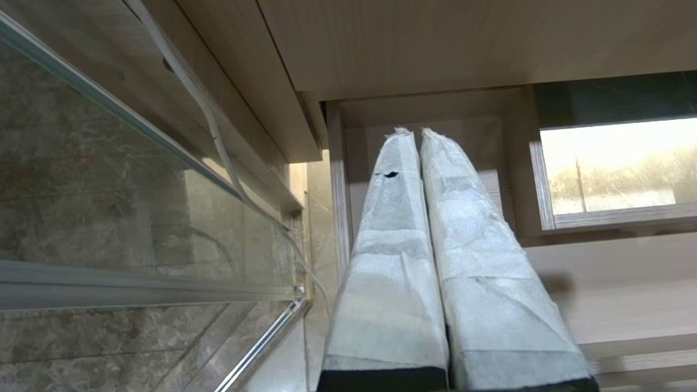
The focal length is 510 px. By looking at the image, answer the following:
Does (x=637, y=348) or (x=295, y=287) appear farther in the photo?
(x=295, y=287)

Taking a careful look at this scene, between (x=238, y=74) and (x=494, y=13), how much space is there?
0.25m

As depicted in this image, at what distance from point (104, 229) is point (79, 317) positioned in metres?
0.79

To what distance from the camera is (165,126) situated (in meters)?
0.42

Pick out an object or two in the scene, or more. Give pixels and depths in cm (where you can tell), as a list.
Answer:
- glass panel (27,157)
- drawer (694,275): 73.2 cm

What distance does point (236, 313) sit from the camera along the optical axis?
0.99 m

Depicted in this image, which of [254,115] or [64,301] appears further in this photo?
[254,115]

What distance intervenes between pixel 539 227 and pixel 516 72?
20.8cm

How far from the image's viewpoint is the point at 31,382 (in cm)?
99.0

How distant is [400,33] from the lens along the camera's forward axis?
44.2cm

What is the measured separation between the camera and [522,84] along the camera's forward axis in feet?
2.02

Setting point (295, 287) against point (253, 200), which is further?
point (295, 287)

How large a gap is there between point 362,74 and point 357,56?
0.165ft

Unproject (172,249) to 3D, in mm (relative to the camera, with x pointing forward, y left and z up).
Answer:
(430, 149, -45)

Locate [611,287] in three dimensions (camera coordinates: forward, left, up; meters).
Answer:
(0.735, -0.384, -0.135)

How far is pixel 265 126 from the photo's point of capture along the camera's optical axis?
66.7 centimetres

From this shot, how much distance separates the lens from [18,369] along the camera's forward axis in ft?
3.27

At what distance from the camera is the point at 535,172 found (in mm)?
649
